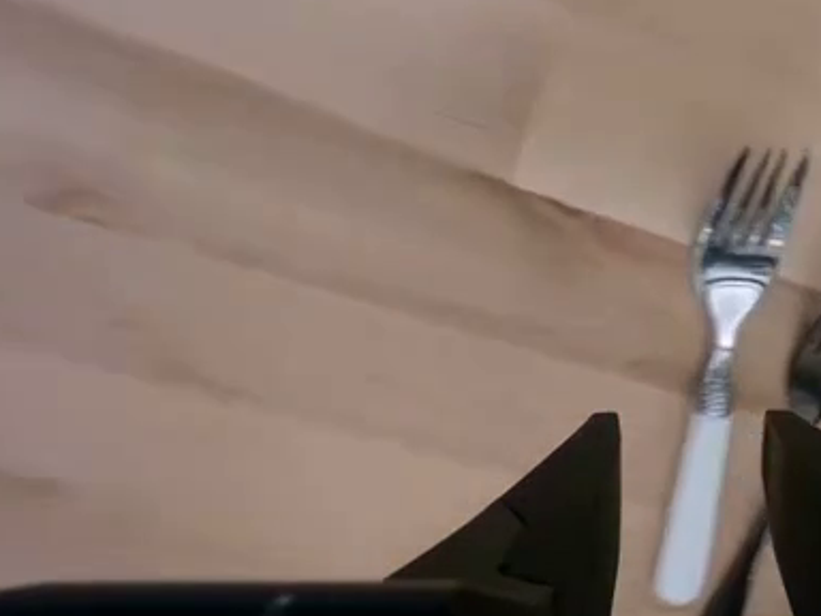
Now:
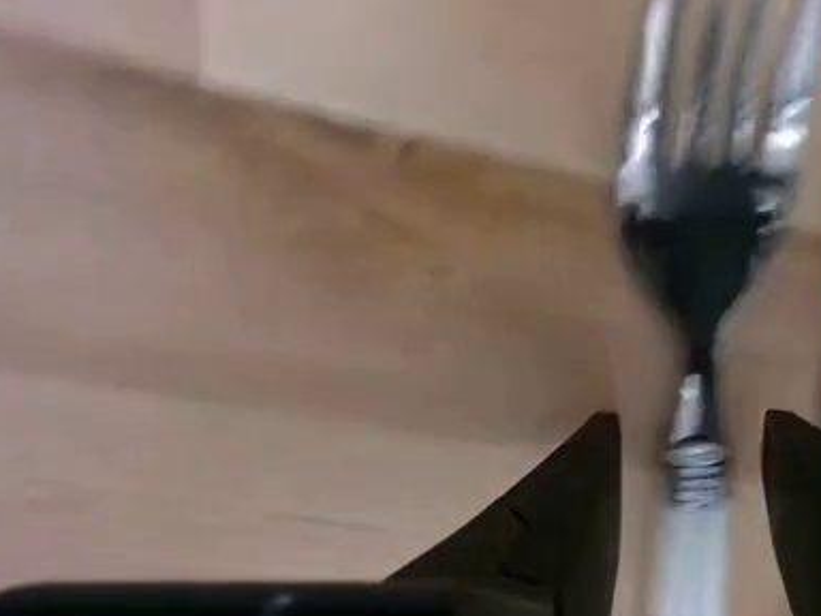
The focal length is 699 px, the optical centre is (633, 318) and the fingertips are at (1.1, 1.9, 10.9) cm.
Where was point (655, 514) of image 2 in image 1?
[689, 417]
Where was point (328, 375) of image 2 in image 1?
[535, 325]
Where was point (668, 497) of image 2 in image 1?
[697, 409]
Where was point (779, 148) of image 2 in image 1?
[772, 245]
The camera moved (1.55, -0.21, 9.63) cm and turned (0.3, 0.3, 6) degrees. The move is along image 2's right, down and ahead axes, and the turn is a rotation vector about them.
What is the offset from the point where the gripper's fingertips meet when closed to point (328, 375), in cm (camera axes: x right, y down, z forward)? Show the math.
Match in image 1: (535, 325)
Lens distortion: small
Corrected for the turn = (535, 325) rotated by (-0.3, -0.3, -6) degrees = (533, 339)
Shift in x = 533 − 328 = 205 px
Pixels from centre = 533 − 633 = -100 px
Depth = (focal length × move right − pixels from centre × move ahead) ÷ shift = (699 × 1.55 − (-100) × 9.63) ÷ 205 = (1083.45 − (-963)) ÷ 205 = 2046.45 ÷ 205 = 10.0 cm
Right of the camera = (x − centre x) × depth ÷ focal length = (328 − 633) × 10.0 ÷ 699 = -4.4 cm
Down from the camera = (y − centre y) × depth ÷ focal length = (375 − 318) × 10.0 ÷ 699 = 0.8 cm
From the fingertips = (right, down, depth) − fingertips = (-4.4, 0.8, 10.0) − (1.1, 1.9, 10.9) = (-5.5, -1.1, -0.9) cm
Is that point where the fingertips would close? no
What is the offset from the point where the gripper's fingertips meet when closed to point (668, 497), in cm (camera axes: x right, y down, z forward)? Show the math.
Match in image 1: (697, 409)
Lens distortion: small
Corrected for the turn = (697, 409) rotated by (-0.3, -0.3, -6) degrees = (703, 406)
Shift in y = 406 − 497 = -91 px
Pixels from centre = 406 − 318 = 88 px
Depth = (focal length × move down − pixels from centre × move ahead) ÷ shift = (699 × (-0.21) − 88 × 9.63) ÷ (-91) = (-146.79 − 847.44) ÷ (-91) = -994.23 ÷ (-91) = 10.9 cm
Right of the camera = (x − centre x) × depth ÷ focal length = (668 − 633) × 10.9 ÷ 699 = 0.5 cm
Down from the camera = (y − centre y) × depth ÷ focal length = (497 − 318) × 10.9 ÷ 699 = 2.8 cm
From the fingertips = (right, down, depth) − fingertips = (0.5, 2.8, 10.9) − (1.1, 1.9, 10.9) = (-0.6, 0.9, 0.0) cm
Is that point where the fingertips would close? yes
